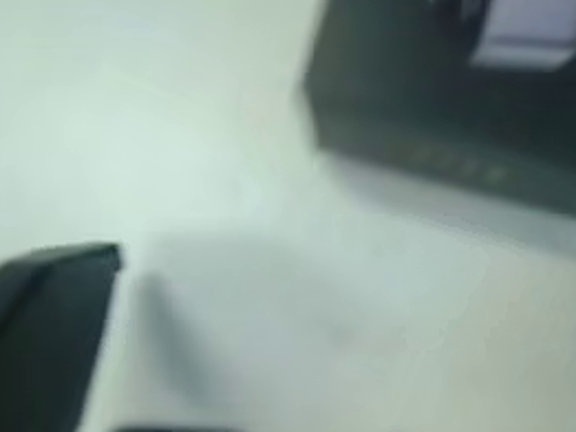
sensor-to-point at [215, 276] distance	125 millimetres
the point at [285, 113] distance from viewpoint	131 millimetres
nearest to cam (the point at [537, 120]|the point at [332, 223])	The point at [537, 120]
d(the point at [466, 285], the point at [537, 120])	33 millimetres
